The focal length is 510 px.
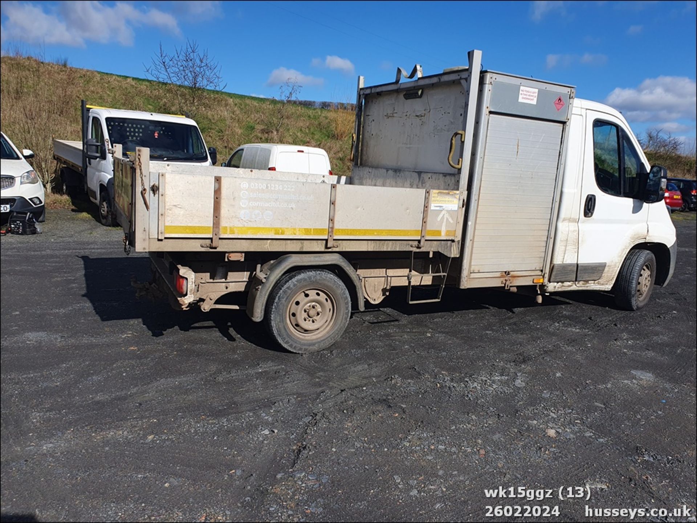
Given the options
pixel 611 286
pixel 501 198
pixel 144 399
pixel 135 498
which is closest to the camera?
pixel 135 498

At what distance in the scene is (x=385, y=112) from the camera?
679cm

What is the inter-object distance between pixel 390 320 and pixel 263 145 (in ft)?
22.9

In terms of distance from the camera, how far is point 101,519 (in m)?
2.42

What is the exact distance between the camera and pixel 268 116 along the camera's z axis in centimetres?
2562

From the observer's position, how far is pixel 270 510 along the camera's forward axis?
2754 millimetres

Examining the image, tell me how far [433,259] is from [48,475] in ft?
13.1

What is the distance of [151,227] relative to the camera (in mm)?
3934

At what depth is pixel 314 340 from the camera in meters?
4.93

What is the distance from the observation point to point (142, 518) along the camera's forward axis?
101 inches

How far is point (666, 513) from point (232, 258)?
139 inches

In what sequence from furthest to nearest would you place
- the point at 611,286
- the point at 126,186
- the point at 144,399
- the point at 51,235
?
1. the point at 51,235
2. the point at 611,286
3. the point at 126,186
4. the point at 144,399

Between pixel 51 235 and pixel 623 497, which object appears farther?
pixel 51 235

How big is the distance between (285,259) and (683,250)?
13.3m

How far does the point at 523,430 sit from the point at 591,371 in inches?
65.8

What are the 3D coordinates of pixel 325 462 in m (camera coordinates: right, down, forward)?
(-0.15, 1.27, 3.21)

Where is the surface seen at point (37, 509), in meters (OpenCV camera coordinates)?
(-1.14, 0.90, 1.86)

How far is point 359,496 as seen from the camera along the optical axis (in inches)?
115

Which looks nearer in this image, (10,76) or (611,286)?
(10,76)

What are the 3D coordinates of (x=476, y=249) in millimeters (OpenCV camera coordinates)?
(1370, -124, 5465)

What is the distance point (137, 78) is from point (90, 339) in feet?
72.4

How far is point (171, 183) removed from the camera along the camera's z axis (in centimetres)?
390
